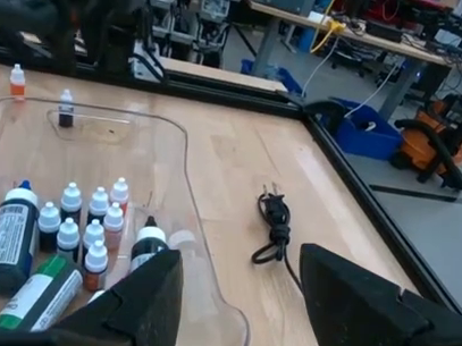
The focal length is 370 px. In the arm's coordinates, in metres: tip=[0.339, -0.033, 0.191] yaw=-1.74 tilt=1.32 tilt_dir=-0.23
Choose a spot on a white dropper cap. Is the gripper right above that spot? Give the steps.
White dropper cap: pixel (50, 220)
Where the gripper would land: below the image
Offset right in the image: about -0.108 m
Offset up in the image: about 0.160 m
Image right, in the arm's axes = (cos(yaw), sin(yaw)) = (cos(-1.74), sin(-1.74)) = (-0.168, -0.986)
Image up, in the arm's axes = (-sin(yaw), cos(yaw)) = (0.986, -0.168)
Move = offset right * image right + offset up * image up = -0.108 * (-0.168, -0.986) + 0.160 * (0.986, -0.168) = (0.176, 0.080) m
Goal = tip + move = (0.339, -0.033) + (0.176, 0.080) = (0.515, 0.047) m
Distance to move = sqrt(0.176^2 + 0.080^2) = 0.193 m
Lined up (within 0.02 m)? 0.193 >= 0.02, so no
